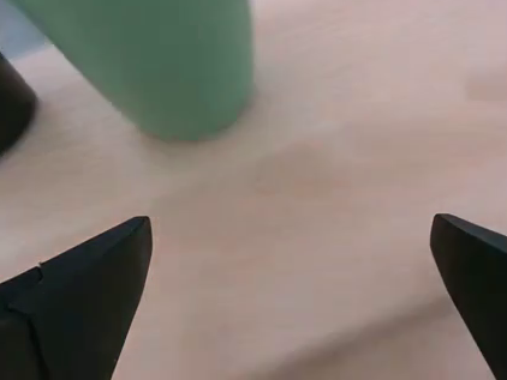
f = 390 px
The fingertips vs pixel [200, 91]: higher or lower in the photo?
lower
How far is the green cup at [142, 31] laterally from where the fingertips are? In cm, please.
left: 4.2 cm
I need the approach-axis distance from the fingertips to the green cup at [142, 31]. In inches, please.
roughly 0.6 in
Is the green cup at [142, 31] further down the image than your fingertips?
no
